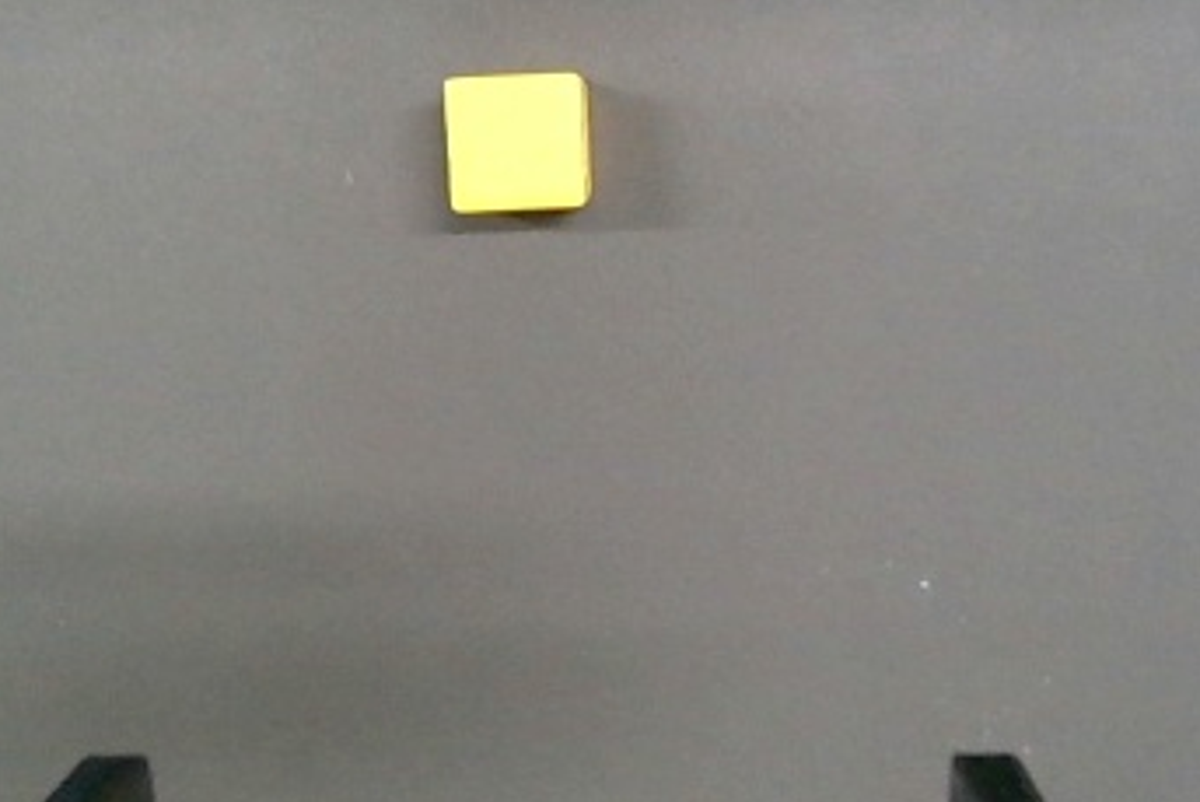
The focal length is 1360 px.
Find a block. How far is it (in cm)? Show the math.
Location: (516, 127)
Edge pixels: (449, 143), (589, 143)
Size in pixels = 589 - 449 = 140 px
Actual size ~ 5.2 cm
Distance from the camera = focal length * actual size / size in pixels = 1360 * 5.2 / 140 = 50.5 cm
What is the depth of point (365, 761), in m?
0.584
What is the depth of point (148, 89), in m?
0.551
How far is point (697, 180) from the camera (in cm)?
54.9
